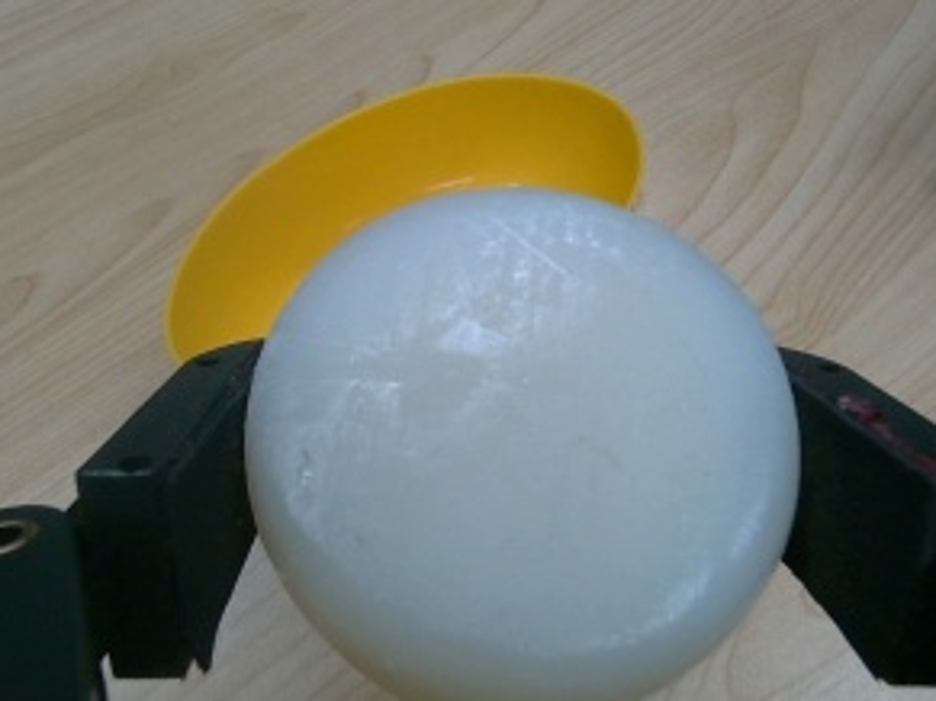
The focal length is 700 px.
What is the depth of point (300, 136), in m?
0.257
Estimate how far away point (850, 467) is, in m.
0.076
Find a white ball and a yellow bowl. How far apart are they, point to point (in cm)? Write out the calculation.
White ball: at (525, 422), depth ≈ 7.4 cm
Yellow bowl: at (480, 130), depth ≈ 19.4 cm
Gap in the image plane ≈ 6.9 cm
Depth gap = 19.4 − 7.4 = 12.0 cm
Straight-line distance = √(gap in the image plane² + depth gap²) = √(6.9² + 12.0²) = 13.8 cm
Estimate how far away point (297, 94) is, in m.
0.269
